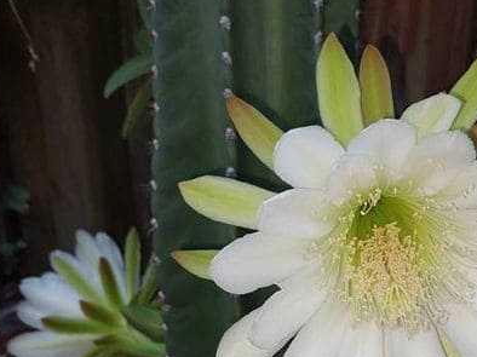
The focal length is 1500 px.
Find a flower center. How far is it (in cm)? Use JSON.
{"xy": [396, 259], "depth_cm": 61.3}
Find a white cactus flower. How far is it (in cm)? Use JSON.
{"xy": [394, 254], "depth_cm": 61.3}
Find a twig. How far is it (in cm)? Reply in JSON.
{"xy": [12, 4], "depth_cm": 81.0}
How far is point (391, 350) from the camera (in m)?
0.626
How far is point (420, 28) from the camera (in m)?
0.955
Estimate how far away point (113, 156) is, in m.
1.105
